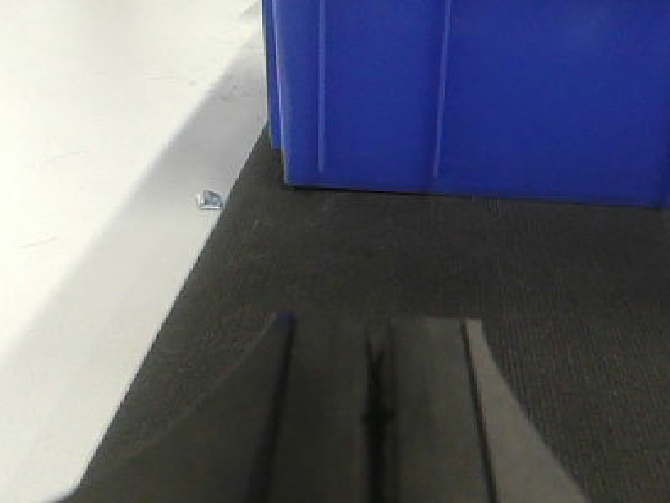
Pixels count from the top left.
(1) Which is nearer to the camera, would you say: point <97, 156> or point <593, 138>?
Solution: point <593, 138>
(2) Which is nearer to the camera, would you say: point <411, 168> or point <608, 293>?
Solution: point <608, 293>
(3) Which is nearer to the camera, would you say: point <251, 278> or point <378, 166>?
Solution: point <251, 278>
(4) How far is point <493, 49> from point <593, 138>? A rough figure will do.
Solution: 8 cm
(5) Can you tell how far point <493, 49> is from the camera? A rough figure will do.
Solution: 44 cm
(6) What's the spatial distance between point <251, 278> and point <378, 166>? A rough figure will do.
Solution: 12 cm
